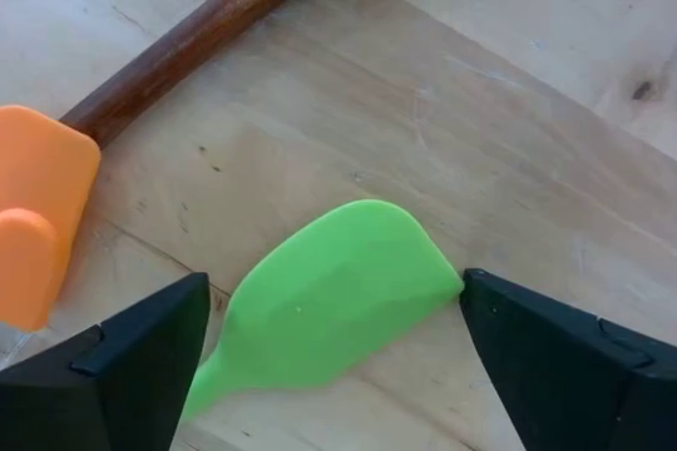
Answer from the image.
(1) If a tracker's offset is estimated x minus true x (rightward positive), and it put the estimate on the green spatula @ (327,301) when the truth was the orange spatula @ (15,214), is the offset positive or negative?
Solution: positive
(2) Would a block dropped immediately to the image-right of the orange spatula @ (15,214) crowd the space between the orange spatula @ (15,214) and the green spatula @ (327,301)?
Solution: yes
